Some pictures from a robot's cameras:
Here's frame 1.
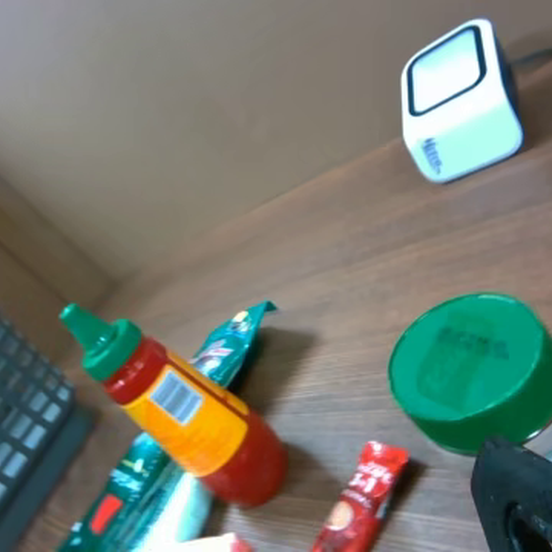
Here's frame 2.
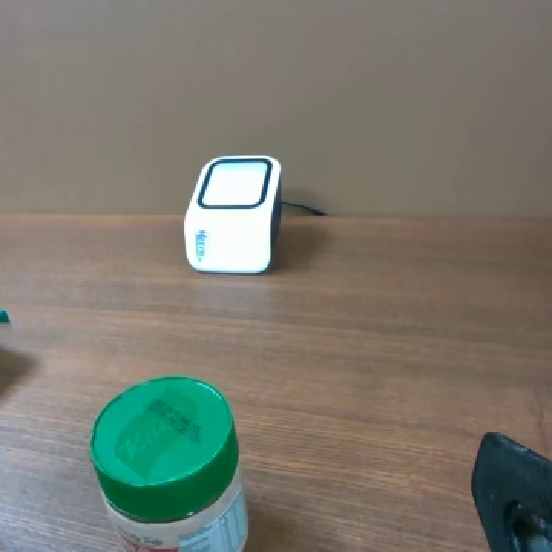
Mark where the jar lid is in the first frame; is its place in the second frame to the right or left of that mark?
left

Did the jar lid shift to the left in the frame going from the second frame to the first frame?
no

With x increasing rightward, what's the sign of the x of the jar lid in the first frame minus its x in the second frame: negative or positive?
positive

